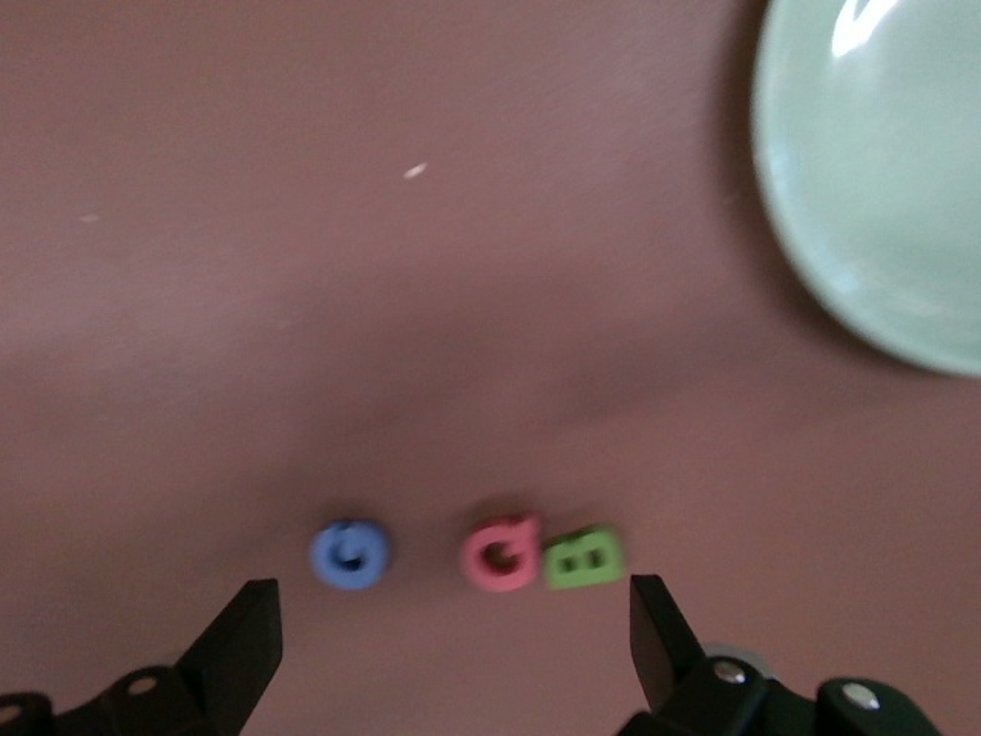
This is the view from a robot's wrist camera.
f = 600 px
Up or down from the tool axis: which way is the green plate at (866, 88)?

up

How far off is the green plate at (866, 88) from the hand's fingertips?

218mm

